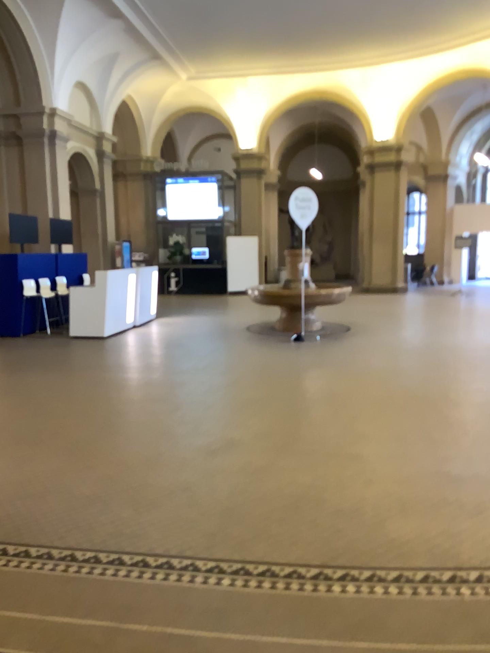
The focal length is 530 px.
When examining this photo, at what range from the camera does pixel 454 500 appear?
3.23 meters

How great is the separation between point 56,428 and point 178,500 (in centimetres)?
175

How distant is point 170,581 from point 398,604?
101 cm

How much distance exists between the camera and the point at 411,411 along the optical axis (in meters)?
4.91

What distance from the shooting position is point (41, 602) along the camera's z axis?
7.55 feet

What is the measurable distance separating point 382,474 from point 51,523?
2111 mm

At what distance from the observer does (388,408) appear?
196 inches

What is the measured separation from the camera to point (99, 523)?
2.97 m

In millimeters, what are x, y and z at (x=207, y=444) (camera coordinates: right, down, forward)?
(-292, 975, 4180)

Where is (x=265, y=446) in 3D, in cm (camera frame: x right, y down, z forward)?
(16, 98, 412)

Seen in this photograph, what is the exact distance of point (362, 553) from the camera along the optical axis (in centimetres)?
267

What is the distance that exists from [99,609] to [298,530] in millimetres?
1107

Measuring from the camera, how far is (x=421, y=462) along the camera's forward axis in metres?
3.82

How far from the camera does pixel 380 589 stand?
2393mm

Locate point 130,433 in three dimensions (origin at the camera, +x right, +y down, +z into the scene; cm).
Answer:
(-94, 94, 439)

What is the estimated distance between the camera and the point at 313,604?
2.29 m
